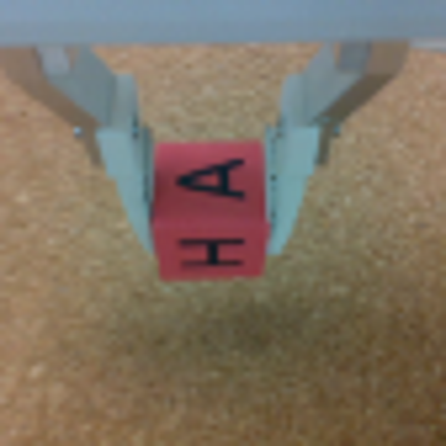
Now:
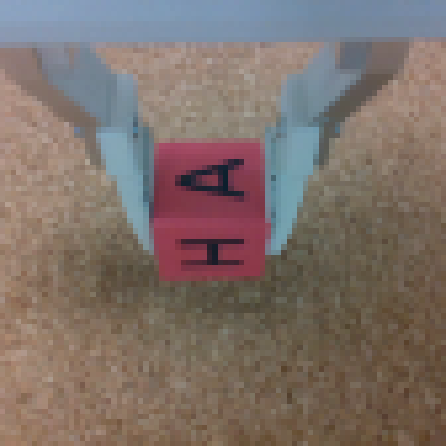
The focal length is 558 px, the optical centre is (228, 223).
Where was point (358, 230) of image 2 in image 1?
[433, 253]
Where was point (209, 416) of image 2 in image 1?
[300, 377]
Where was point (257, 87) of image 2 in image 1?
[360, 122]
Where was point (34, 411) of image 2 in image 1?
[169, 350]
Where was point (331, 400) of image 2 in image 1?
[397, 382]
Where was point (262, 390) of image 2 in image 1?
[343, 365]
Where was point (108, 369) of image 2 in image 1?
[225, 329]
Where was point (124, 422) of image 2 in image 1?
[235, 370]
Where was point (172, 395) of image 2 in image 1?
[272, 357]
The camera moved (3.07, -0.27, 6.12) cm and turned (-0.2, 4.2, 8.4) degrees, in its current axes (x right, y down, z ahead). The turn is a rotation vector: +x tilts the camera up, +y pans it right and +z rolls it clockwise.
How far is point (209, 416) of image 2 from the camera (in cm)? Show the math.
In image 1: (300, 377)
Lens distortion: small
Without the rotation = (300, 377) rotated by (0.2, -4.2, -8.4) degrees = (280, 365)
Disparity in x = 280 - 209 = 71 px
Pixels from centre = 280 - 228 = 52 px
Depth = (focal length · move right - pixels from centre · move ahead) / disparity = (558 · 3.07 - 52 · 6.12) / 71 = (1713.06 - 318.24) / 71 = 1394.82 / 71 = 19.6 cm
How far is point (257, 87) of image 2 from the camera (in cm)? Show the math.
In image 1: (360, 122)
Lens distortion: small
Without the rotation = (360, 122) rotated by (0.2, -4.2, -8.4) degrees = (302, 106)
Disparity in x = 302 - 257 = 45 px
Pixels from centre = 302 - 228 = 74 px
Depth = (focal length · move right - pixels from centre · move ahead) / disparity = (558 · 3.07 - 74 · 6.12) / 45 = (1713.06 - 452.88) / 45 = 1260.18 / 45 = 28.0 cm
